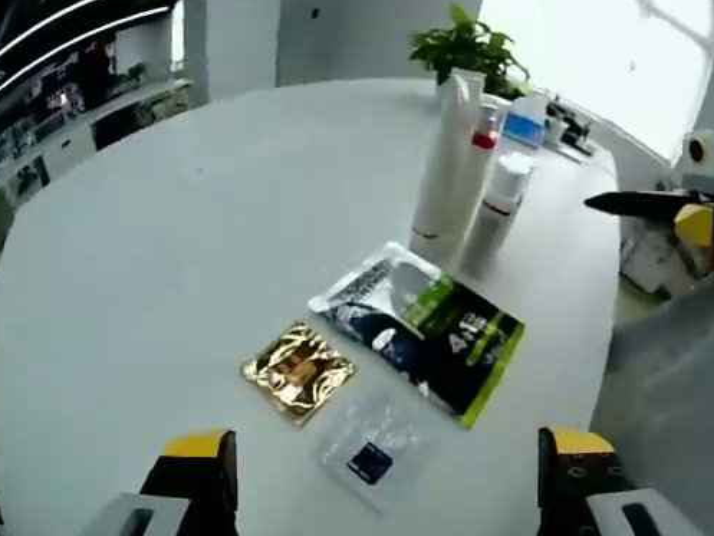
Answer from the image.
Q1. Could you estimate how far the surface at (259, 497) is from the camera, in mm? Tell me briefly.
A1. Estimated at 139 millimeters.

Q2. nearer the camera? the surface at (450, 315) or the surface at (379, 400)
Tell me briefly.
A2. The surface at (379, 400) is nearer the lens.

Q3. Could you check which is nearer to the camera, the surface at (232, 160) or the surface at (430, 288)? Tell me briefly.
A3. The surface at (430, 288) is the nearer one.

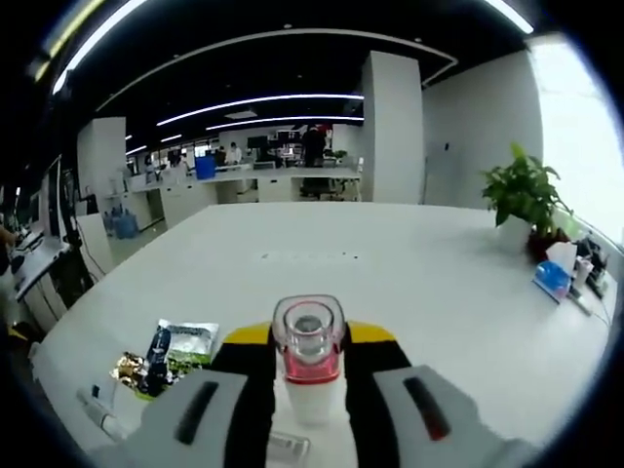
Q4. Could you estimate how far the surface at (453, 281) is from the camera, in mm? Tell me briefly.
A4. Estimated at 367 millimeters.

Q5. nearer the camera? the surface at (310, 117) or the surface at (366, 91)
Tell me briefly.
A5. The surface at (366, 91) is nearer the lens.

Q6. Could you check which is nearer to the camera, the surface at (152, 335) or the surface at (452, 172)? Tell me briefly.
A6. The surface at (152, 335) is the nearer one.

